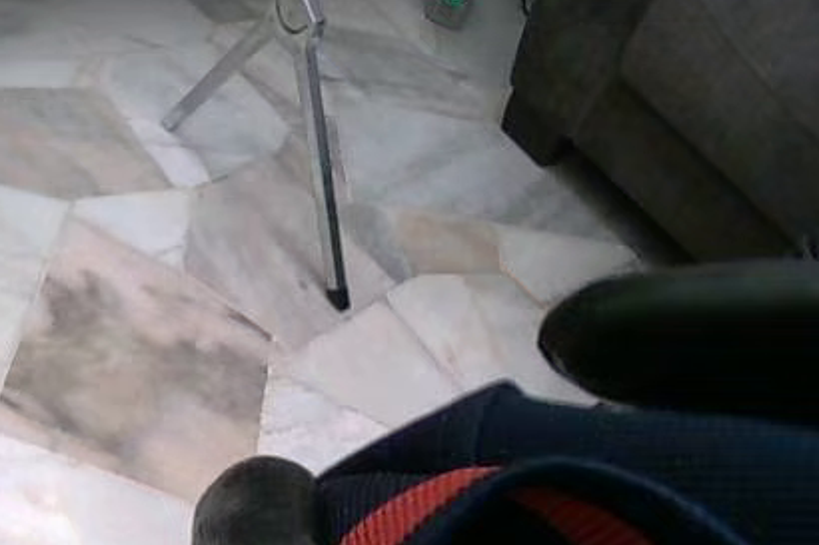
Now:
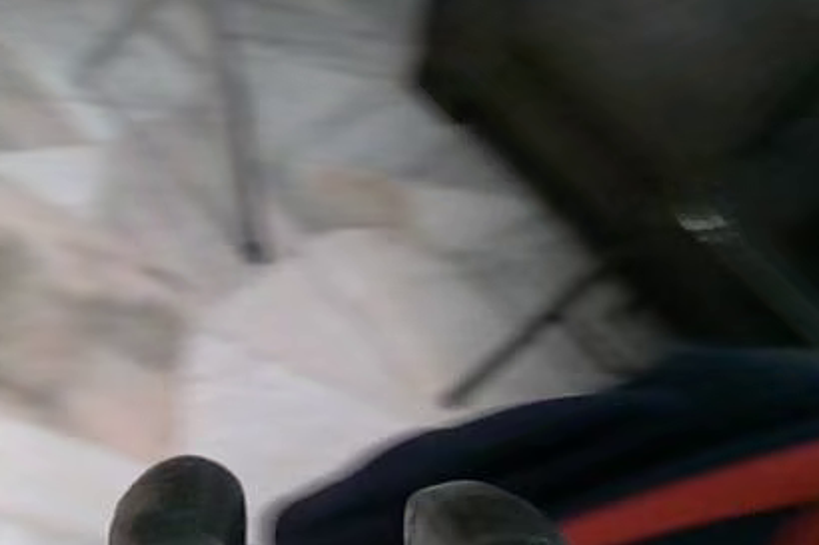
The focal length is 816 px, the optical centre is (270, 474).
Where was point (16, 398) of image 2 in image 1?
[95, 444]
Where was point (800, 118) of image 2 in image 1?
out of view
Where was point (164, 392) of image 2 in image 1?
[242, 440]
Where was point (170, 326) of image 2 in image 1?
[252, 373]
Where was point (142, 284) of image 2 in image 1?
[224, 330]
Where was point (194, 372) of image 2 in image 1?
[274, 421]
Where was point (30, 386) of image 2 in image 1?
[109, 432]
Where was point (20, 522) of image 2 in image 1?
out of view
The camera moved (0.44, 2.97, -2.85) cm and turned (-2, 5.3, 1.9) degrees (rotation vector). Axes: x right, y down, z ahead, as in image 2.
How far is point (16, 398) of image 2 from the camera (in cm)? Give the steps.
Match in image 1: (95, 444)
Lens distortion: small
With the camera's turn undone = (95, 444) rotated by (2, -5.3, -1.9) degrees = (12, 422)
Shift in y = 422 - 398 = 24 px
Pixels from centre = 422 - 474 = -52 px
Depth = (focal length · move down - pixels from centre · move ahead) / shift = (816 · 2.97 - (-52) · (-2.85)) / 24 = (2423.52 - 148.2) / 24 = 2275.32 / 24 = 94.8 cm
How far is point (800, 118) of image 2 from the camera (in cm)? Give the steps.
Match in image 1: out of view, so can't triangulate
Estimated depth ≈ 96.7 cm
